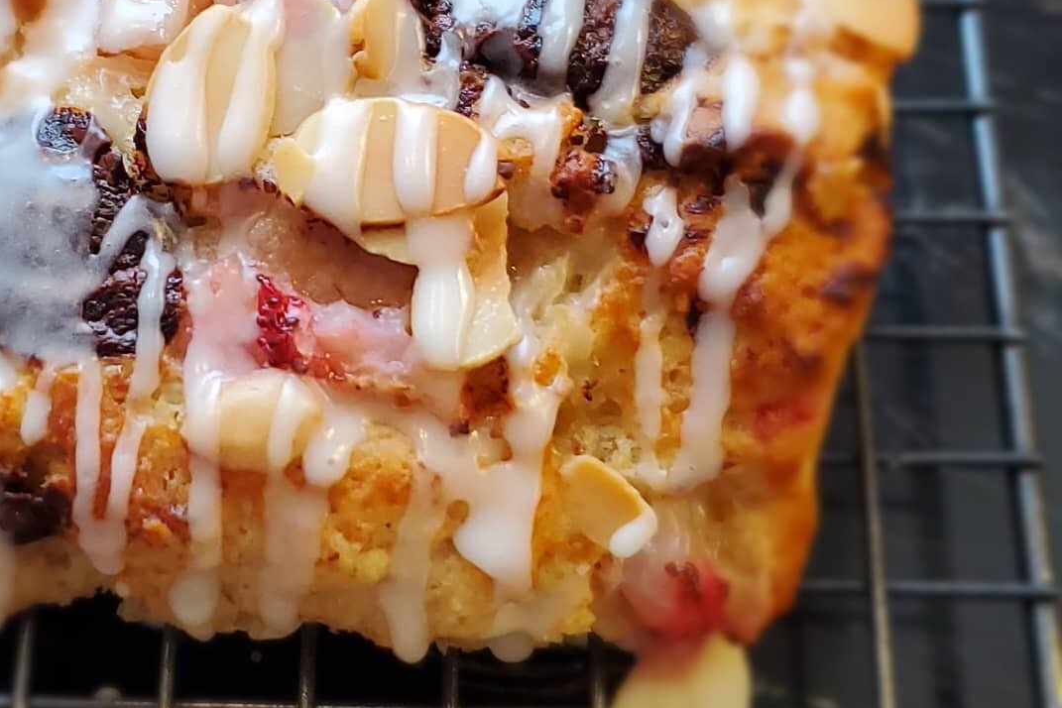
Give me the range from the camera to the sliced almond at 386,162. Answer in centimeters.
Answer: 18.5cm.
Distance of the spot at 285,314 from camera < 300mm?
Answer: Yes.
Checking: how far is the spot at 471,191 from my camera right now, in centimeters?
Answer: 18.6cm.
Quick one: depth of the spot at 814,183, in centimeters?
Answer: 20.6cm.
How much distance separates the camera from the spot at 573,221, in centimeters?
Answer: 19.3cm.
